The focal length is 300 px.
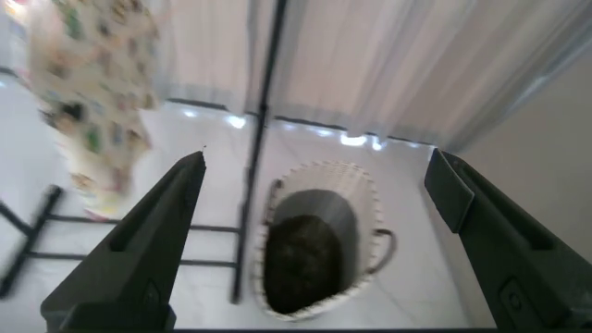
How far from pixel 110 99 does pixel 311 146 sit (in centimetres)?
111.3

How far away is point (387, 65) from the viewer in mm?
1322

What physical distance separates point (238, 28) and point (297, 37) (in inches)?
9.70

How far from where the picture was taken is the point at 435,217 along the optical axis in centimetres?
141.5

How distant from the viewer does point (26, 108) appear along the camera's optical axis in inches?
51.63

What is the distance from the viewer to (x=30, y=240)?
3.226ft

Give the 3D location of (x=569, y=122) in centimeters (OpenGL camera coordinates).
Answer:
(90.8, 14.0, -96.3)

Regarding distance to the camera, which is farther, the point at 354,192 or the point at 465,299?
the point at 465,299

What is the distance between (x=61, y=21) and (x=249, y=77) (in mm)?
1041

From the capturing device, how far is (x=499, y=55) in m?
1.318

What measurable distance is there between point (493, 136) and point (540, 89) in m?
0.232

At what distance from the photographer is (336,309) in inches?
43.03

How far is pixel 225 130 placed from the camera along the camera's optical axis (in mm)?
1489

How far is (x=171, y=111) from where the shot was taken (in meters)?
1.487

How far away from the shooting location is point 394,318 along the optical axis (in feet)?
3.660

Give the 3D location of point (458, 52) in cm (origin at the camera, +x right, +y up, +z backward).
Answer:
(72.5, 49.5, -129.6)

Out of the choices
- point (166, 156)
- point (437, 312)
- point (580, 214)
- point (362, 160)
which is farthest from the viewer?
point (362, 160)

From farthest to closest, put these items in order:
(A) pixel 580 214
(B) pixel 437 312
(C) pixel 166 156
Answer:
(C) pixel 166 156 > (B) pixel 437 312 > (A) pixel 580 214

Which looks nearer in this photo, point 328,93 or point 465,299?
point 465,299

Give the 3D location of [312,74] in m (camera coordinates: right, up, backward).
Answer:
(0.090, 0.423, -1.393)

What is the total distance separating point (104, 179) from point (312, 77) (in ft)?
3.541

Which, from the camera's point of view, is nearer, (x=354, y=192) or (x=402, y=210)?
(x=354, y=192)

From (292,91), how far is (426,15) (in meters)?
0.650
